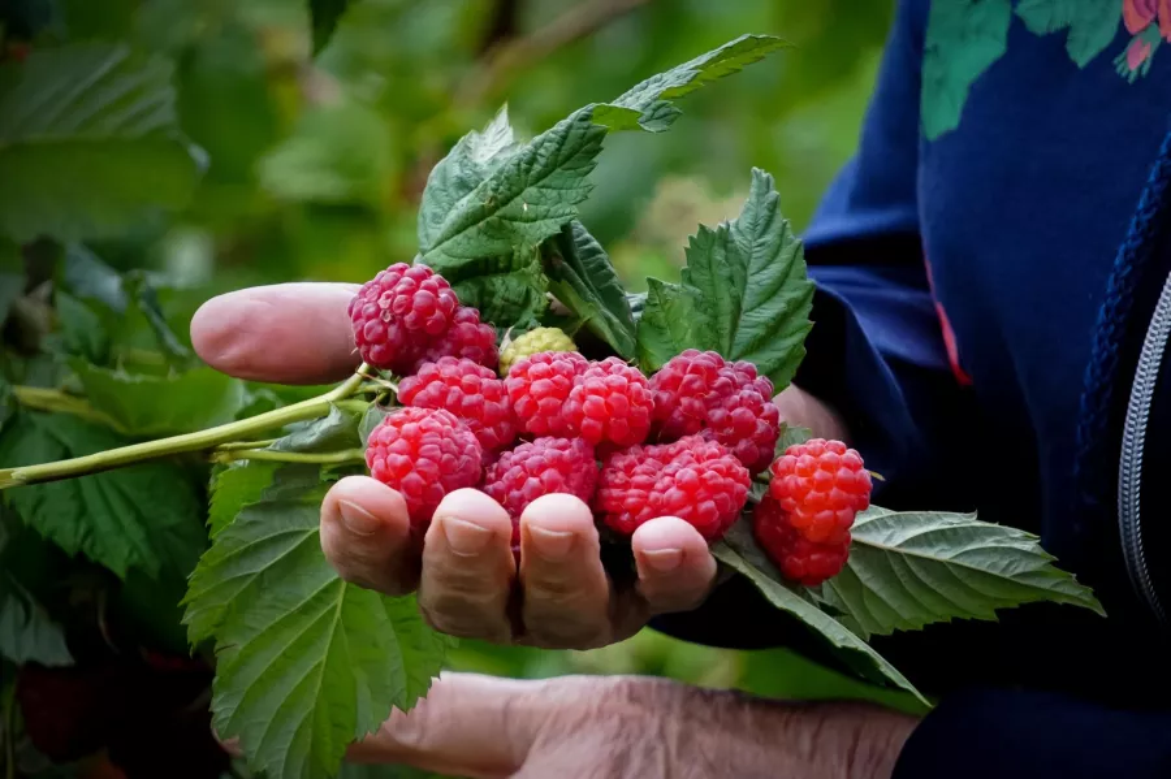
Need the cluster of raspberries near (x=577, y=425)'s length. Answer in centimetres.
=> 9.7 centimetres
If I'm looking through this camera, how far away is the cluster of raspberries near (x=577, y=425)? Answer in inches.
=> 13.3 inches
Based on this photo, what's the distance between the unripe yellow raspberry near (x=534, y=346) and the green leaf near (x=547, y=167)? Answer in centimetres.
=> 3.6 centimetres
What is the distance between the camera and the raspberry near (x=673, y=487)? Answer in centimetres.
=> 33.3 centimetres
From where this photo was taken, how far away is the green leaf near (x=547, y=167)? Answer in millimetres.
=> 364 millimetres
